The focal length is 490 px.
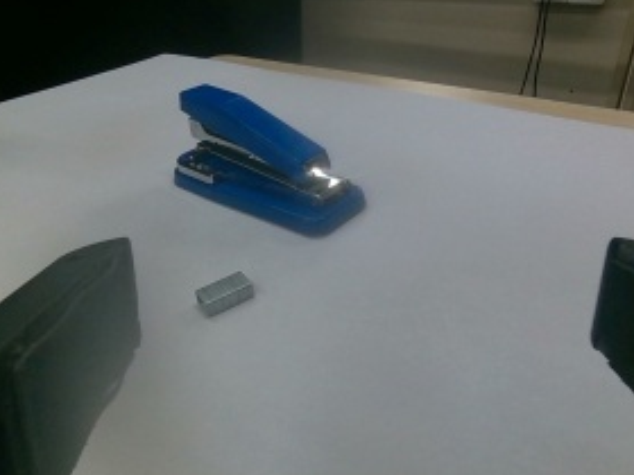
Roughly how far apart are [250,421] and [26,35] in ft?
2.831

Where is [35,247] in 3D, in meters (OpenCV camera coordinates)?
(-0.161, 0.006, 0.281)

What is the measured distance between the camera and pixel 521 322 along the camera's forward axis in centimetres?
20.6

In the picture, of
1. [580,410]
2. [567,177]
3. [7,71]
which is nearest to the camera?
[580,410]

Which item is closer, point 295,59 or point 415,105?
point 415,105

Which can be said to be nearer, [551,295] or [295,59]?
[551,295]

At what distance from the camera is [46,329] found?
0.065 m

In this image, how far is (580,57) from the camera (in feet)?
4.306

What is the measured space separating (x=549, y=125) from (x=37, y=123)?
457mm

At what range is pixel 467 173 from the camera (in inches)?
12.62

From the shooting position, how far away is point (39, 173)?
36.9 cm

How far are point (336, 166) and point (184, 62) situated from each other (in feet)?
1.224

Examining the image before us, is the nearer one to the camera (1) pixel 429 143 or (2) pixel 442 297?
(2) pixel 442 297

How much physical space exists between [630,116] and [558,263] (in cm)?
29.0

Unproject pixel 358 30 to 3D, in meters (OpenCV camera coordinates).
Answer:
(0.139, -0.688, 1.611)

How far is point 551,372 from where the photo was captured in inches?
7.26

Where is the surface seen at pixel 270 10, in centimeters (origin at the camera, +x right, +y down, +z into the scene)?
(-11.6, -57.1, 121.4)

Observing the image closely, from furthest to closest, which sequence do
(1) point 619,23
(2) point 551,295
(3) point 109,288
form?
(1) point 619,23, (2) point 551,295, (3) point 109,288

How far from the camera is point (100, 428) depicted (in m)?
0.178

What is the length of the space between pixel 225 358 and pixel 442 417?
0.087 meters

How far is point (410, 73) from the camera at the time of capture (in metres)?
1.585

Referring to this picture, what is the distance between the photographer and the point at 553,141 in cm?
35.0

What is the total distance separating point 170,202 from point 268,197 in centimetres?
7.1
